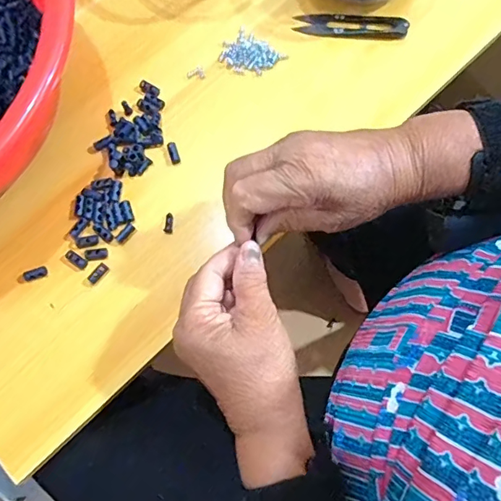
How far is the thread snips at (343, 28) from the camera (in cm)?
43.7
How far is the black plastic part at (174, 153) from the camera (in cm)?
41.3
